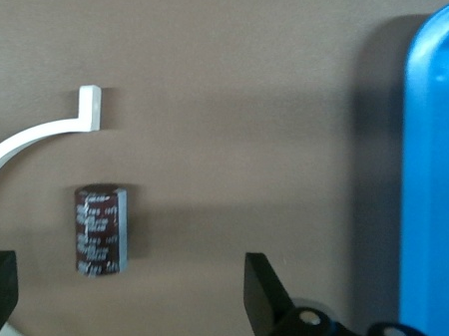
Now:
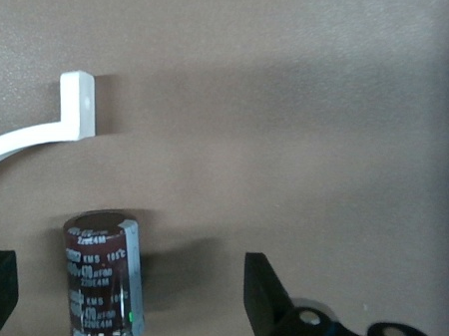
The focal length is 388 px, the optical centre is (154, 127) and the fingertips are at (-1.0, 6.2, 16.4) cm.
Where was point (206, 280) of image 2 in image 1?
[173, 236]
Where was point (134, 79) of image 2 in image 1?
[128, 92]
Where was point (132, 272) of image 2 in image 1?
[121, 224]
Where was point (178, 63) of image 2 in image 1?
[160, 82]
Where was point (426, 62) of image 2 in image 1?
[330, 90]
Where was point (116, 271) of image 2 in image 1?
[111, 221]
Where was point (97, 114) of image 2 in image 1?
[101, 114]
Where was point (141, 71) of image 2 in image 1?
[134, 86]
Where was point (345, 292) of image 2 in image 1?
[271, 250]
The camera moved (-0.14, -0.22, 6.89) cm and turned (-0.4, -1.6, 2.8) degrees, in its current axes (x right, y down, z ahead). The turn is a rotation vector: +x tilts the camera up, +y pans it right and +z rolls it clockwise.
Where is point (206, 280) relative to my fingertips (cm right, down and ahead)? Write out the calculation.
Same point in image 1: (173, 236)
Lens distortion: small
Without the rotation = (173, 236) rotated by (0.4, 1.6, -2.8) degrees = (189, 232)
Parallax in y = 232 - 280 = -48 px
Pixels from centre = 232 - 127 = 105 px
Depth = (focal length · move down - pixels from centre · move ahead) / parallax = (388 · (-0.22) - 105 · 6.89) / (-48) = (-85.36 - 723.45) / (-48) = -808.81 / (-48) = 16.9 cm
Right of the camera = (x - centre x) · depth / focal length = (206 - 154) · 16.9 / 388 = 2.3 cm
Down from the camera = (y - centre y) · depth / focal length = (280 - 127) · 16.9 / 388 = 6.7 cm
From the fingertips = (right, down, depth) - fingertips = (2.3, 6.7, 16.9) - (-1.0, 6.2, 16.4) = (3.3, 0.5, 0.5) cm
Is that point where the fingertips would close? maybe
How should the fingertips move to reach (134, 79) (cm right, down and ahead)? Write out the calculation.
Same point in image 1: (128, 92)
Lens distortion: small, but the point shifts too little to triangulate reliably
Depth by eye ≈ 16.0 cm
Right of the camera = (x - centre x) · depth / focal length = (134 - 154) · 16.0 / 388 = -0.8 cm
Down from the camera = (y - centre y) · depth / focal length = (79 - 127) · 16.0 / 388 = -2.0 cm
From the fingertips = (right, down, depth) - fingertips = (-0.8, -2.0, 16.0) - (-1.0, 6.2, 16.4) = (0.2, -8.2, -0.4) cm
Is that point where the fingertips would close? no
